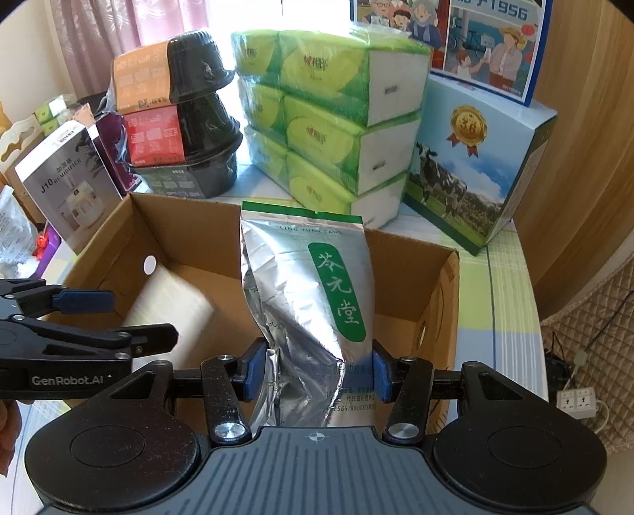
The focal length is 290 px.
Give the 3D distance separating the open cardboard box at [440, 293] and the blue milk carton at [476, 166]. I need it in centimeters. 17.7 cm
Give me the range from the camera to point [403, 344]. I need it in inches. 11.9 in
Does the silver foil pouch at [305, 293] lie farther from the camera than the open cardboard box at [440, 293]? no
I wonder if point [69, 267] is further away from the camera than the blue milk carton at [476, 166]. yes
